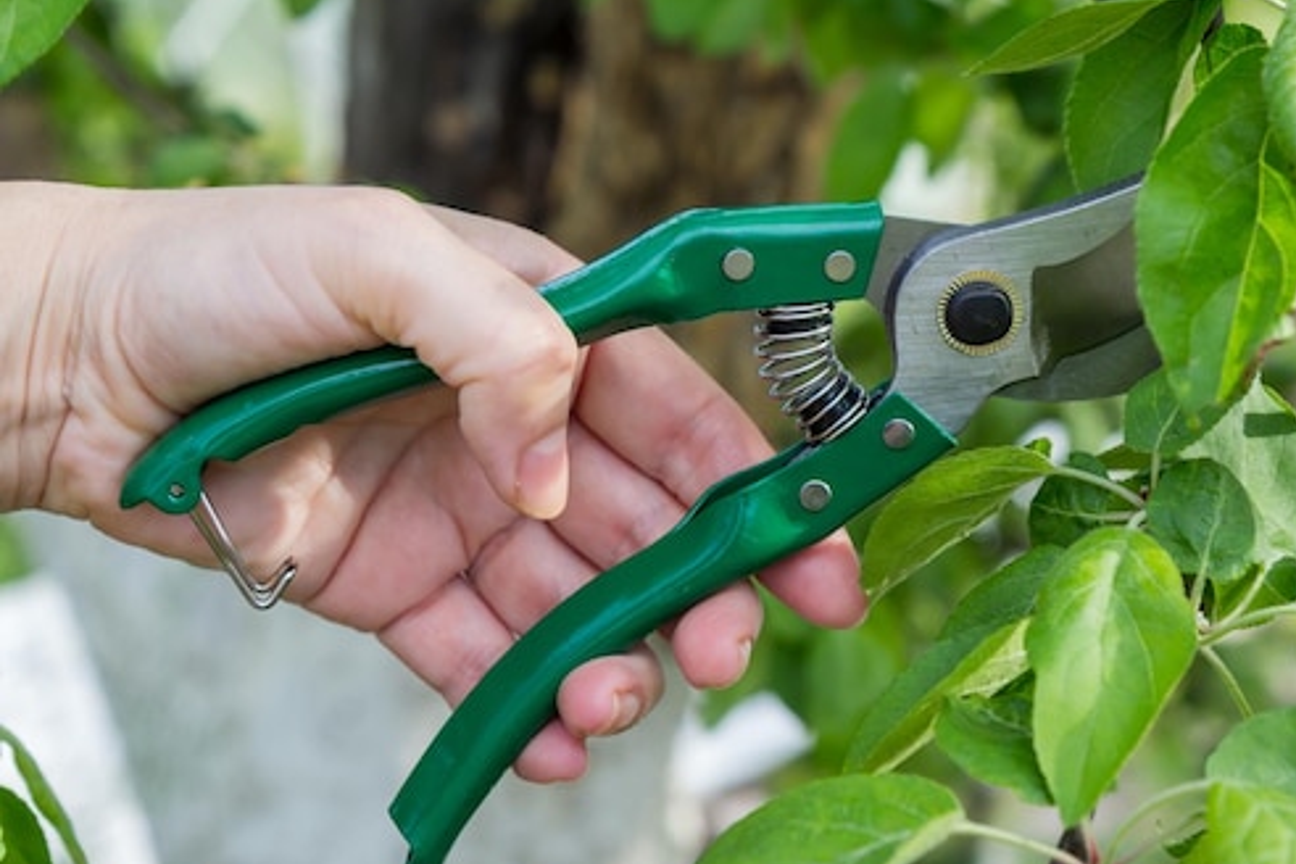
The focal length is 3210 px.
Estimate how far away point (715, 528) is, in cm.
62.9
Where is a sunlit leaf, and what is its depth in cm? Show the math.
Location: (1220, 238)
Edges: (1202, 412), (1242, 51)
Size in pixels = sqrt((1242 - 1202)^2 + (412 - 51)^2) = 363 px
Physical size: about 5.7 cm
Distance from the camera = focal length * physical size / size in pixels = 3210 * 5.7 / 363 = 50.4 cm
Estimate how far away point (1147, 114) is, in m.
0.587
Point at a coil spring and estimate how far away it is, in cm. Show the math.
Location: (807, 370)
Edges: (778, 306), (838, 433)
Size in pixels = sqrt((838 - 778)^2 + (433 - 306)^2) = 140 px
Physical size: about 2.7 cm
Distance from the camera = focal length * physical size / size in pixels = 3210 * 2.7 / 140 = 61.9 cm
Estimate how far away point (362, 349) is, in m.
0.628
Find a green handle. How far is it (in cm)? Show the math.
Location: (580, 298)
Edges: (127, 472), (881, 214)
Size in pixels = sqrt((881 - 127)^2 + (472 - 214)^2) = 797 px
Physical size: about 15.1 cm
Distance from the camera = focal length * physical size / size in pixels = 3210 * 15.1 / 797 = 60.8 cm
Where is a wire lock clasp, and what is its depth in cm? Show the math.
Location: (238, 562)
Edges: (193, 507), (280, 599)
Size in pixels = sqrt((280 - 193)^2 + (599 - 507)^2) = 127 px
Physical size: about 2.6 cm
Distance from the camera = focal length * physical size / size in pixels = 3210 * 2.6 / 127 = 65.7 cm
